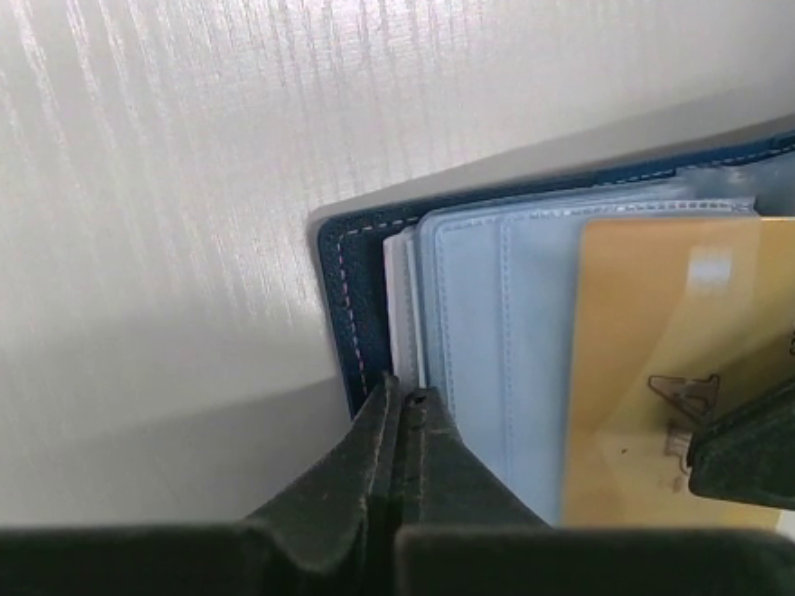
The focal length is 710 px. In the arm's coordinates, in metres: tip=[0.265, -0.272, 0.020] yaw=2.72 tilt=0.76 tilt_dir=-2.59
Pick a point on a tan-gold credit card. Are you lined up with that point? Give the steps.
Tan-gold credit card: at (703, 313)
Where the gripper would land if lowered straight down: (401, 392)
Error right in the picture: about 0.049 m
Error up in the picture: about 0.021 m
Picture right, in the arm's axes = (cos(yaw), sin(yaw)) = (cos(2.72), sin(2.72)) = (-0.912, 0.409)
Picture up, in the arm's axes = (-sin(yaw), cos(yaw)) = (-0.409, -0.912)
Move = error right * picture right + error up * picture up = 0.049 * (-0.912, 0.409) + 0.021 * (-0.409, -0.912) = (-0.053, 0.001) m
Target = tip + move = (0.265, -0.272) + (-0.053, 0.001) = (0.212, -0.271) m
Distance to move = sqrt((-0.053)^2 + 0.001^2) = 0.053 m
Lined up (within 0.02 m)? 0.053 >= 0.02, so no
